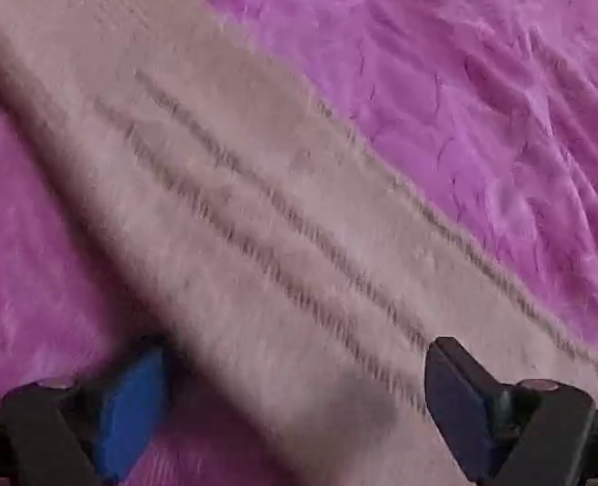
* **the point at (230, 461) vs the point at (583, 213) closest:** the point at (230, 461)
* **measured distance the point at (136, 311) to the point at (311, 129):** 0.084 meters
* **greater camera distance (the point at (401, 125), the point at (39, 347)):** the point at (401, 125)
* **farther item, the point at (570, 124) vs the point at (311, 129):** the point at (570, 124)
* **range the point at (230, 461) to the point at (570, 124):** 0.283 meters
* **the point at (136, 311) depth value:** 0.151 meters
